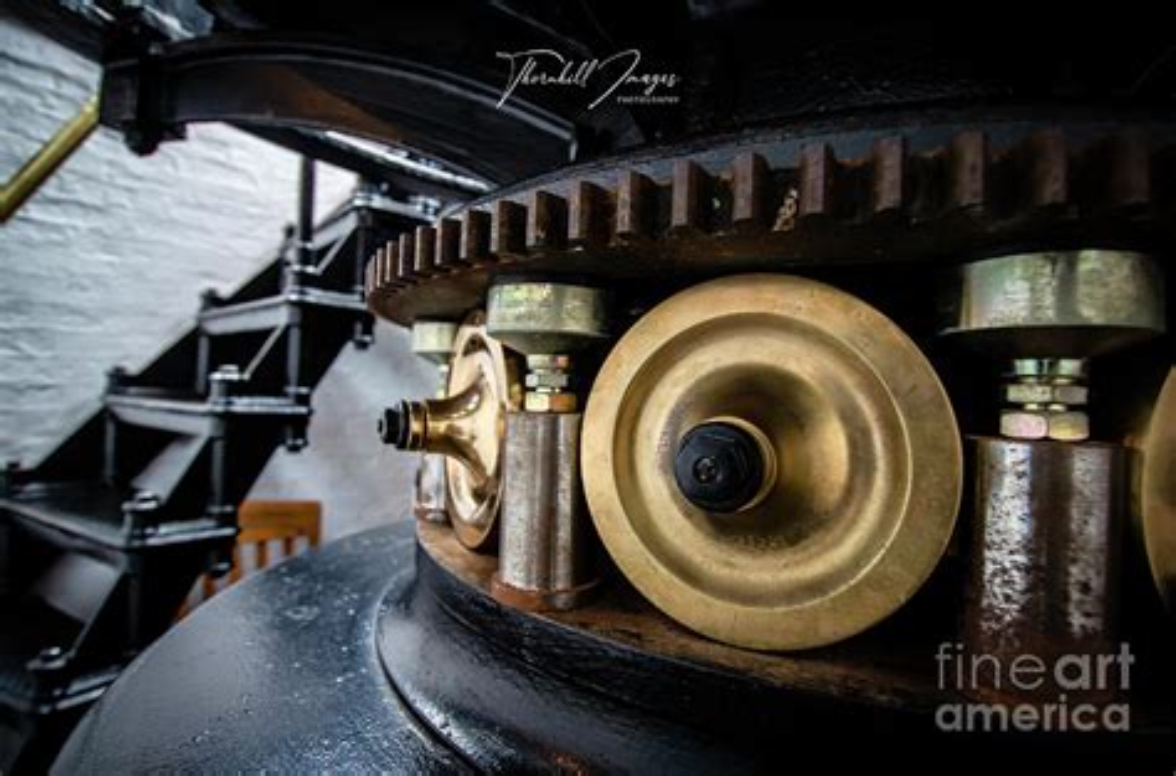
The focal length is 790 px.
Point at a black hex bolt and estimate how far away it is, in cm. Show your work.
Pixel: (718, 467)
Edge pixels: (690, 430), (745, 504)
Size in pixels = √((745 - 690)² + (504 - 430)²) = 92 px
Physical size ≈ 4.6 cm
Distance from the camera = focal length · physical size / size in pixels = 790 · 4.6 / 92 = 39.5 cm
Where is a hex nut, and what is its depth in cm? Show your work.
Pixel: (1045, 425)
Edge pixels: (1001, 422), (1087, 427)
Size in pixels = √((1087 - 1001)² + (427 - 422)²) = 86 px
Physical size ≈ 4.0 cm
Distance from the camera = focal length · physical size / size in pixels = 790 · 4.0 / 86 = 36.7 cm
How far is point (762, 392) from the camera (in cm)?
44.6
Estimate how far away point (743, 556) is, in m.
0.449
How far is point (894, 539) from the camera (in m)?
0.404
